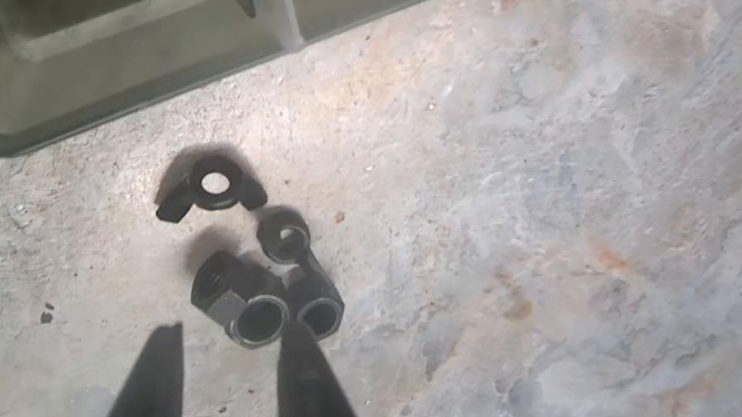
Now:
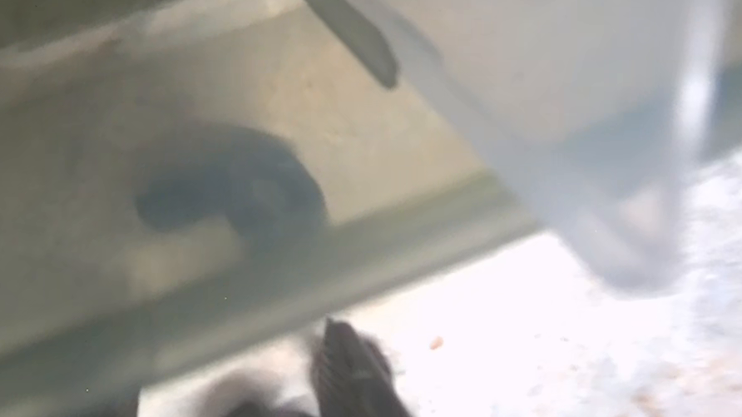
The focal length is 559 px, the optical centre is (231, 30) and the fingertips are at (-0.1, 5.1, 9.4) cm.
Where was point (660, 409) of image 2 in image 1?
[517, 285]
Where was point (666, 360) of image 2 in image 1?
[514, 244]
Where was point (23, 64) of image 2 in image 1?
[88, 27]
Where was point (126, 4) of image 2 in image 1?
out of view
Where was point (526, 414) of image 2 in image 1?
[413, 279]
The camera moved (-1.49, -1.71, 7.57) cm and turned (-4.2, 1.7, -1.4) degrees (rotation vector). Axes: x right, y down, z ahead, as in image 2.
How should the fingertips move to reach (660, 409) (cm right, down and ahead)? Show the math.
Same point in image 1: (517, 285)
Lens distortion: small
Corrected for the turn = (517, 285) rotated by (4.2, -1.7, 1.4) degrees = (483, 240)
Disparity in x = 483 - 660 = -177 px
Pixels from centre = 483 - 231 = 252 px
Depth = (focal length * move right - pixels from centre * move ahead) / disparity = (559 * (-1.49) - 252 * 7.57) / (-177) = (-832.91 - 1907.64) / (-177) = -2740.55 / (-177) = 15.5 cm
Right of the camera ≈ 12.0 cm
Down from the camera ≈ 9.8 cm
From the fingertips = (right, down, depth) - fingertips = (12.0, 9.8, 15.5) - (-0.1, 5.1, 9.4) = (12.1, 4.7, 6.1) cm
Between the fingers? no
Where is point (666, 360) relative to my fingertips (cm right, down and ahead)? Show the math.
Same point in image 1: (514, 244)
Lens distortion: small
Corrected for the turn = (514, 244) rotated by (4.2, -1.7, 1.4) degrees = (482, 202)
Disparity in x = 482 - 666 = -184 px
Pixels from centre = 482 - 231 = 251 px
Depth = (focal length * move right - pixels from centre * move ahead) / disparity = (559 * (-1.49) - 251 * 7.57) / (-184) = (-832.91 - 1900.07) / (-184) = -2732.98 / (-184) = 14.9 cm
Right of the camera ≈ 11.7 cm
Down from the camera ≈ 8.3 cm
From the fingertips = (right, down, depth) - fingertips = (11.7, 8.3, 14.9) - (-0.1, 5.1, 9.4) = (11.8, 3.2, 5.5) cm
Between the fingers? no
